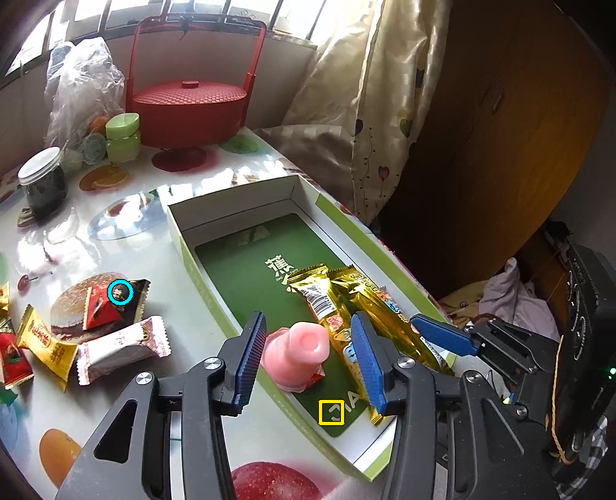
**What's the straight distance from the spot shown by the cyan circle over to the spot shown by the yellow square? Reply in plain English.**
It comes to 172 mm.

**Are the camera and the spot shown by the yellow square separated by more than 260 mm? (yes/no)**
no

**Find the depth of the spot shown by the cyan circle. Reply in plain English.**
The spot shown by the cyan circle sits about 128 mm away.

